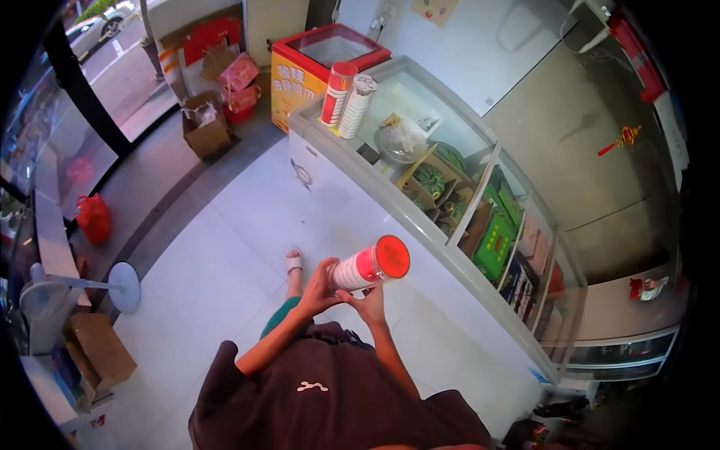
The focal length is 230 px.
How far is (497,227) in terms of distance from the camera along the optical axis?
1.042 metres

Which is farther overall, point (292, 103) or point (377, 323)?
point (292, 103)

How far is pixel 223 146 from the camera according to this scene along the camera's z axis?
1513 mm

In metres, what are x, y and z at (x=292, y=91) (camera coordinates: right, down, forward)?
(-0.339, -0.824, 1.248)

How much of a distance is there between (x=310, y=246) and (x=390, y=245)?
1.127 metres

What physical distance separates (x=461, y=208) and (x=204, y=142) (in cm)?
172.0

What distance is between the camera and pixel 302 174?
1.179m

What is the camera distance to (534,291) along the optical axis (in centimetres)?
117.8

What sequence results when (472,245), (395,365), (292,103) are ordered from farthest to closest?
(292,103) > (472,245) > (395,365)

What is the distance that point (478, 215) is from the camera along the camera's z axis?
3.973ft

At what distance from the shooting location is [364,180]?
88.2cm

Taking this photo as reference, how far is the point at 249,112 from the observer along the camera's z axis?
1.688 metres

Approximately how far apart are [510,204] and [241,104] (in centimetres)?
207.7

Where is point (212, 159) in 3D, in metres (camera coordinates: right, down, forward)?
(-1.019, -0.486, 1.501)

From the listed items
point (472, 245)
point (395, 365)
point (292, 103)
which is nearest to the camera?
point (395, 365)

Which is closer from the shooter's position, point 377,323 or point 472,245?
point 377,323

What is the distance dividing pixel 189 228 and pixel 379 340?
144.6cm

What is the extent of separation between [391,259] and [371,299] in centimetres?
13.1

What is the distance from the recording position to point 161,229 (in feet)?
4.242

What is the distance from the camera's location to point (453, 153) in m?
1.237

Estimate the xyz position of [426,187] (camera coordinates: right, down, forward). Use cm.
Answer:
(41.7, -18.5, 114.6)

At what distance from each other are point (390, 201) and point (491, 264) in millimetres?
615
